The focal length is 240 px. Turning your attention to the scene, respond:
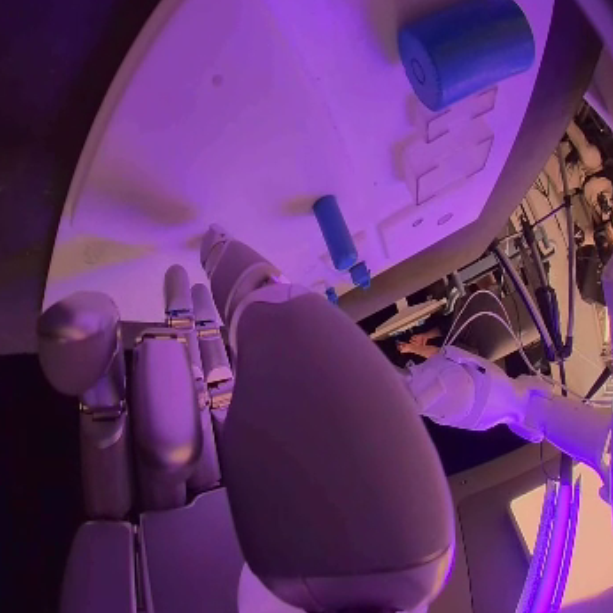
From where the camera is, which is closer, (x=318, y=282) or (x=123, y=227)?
(x=123, y=227)

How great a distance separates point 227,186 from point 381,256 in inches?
9.24

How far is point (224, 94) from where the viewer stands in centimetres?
7.9

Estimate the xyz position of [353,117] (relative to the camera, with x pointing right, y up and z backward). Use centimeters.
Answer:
(2.7, 8.0, -11.5)

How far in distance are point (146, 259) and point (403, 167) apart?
0.607 feet

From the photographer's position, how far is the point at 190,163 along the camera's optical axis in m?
0.10

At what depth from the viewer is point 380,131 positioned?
13.0cm

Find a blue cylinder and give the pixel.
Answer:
(466, 45)

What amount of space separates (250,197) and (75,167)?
0.303 ft

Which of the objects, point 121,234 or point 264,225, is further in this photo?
point 264,225

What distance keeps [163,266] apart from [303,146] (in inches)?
4.19

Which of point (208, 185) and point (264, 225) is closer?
point (208, 185)

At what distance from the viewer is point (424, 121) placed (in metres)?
0.12

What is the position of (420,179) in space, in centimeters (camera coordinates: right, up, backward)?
(8.1, 7.1, -15.3)

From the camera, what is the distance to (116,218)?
0.09m

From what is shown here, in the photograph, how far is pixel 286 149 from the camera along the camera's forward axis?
117 mm

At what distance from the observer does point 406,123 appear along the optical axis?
0.425 ft

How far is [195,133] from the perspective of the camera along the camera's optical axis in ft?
0.28
